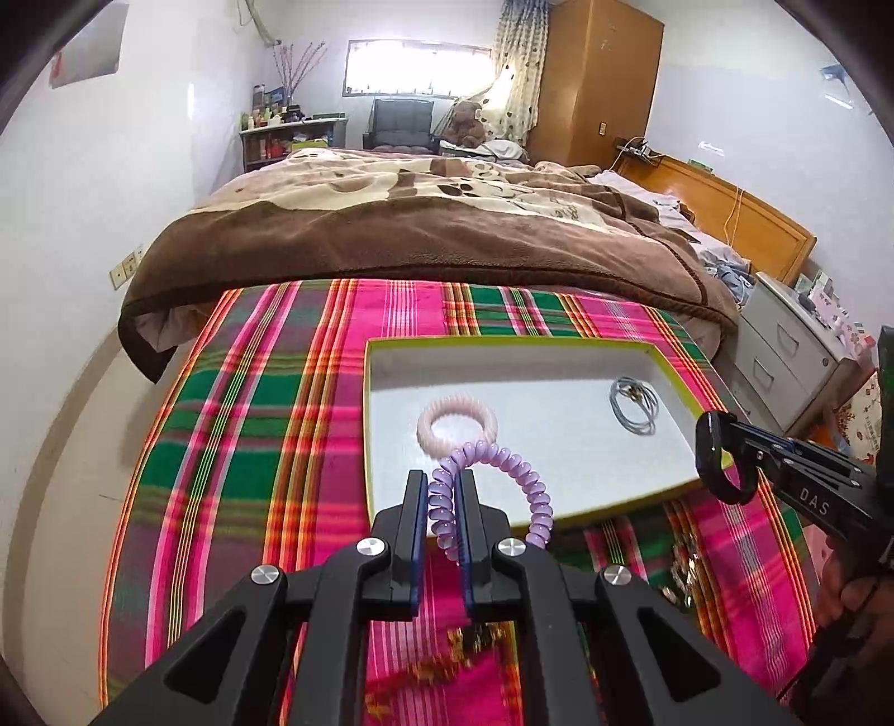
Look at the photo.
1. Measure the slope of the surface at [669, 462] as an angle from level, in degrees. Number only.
1
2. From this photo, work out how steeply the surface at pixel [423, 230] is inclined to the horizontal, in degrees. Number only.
11
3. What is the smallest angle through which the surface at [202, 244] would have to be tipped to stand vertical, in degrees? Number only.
57
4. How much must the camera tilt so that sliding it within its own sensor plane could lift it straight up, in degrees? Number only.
41
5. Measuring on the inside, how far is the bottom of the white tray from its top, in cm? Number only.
2.8
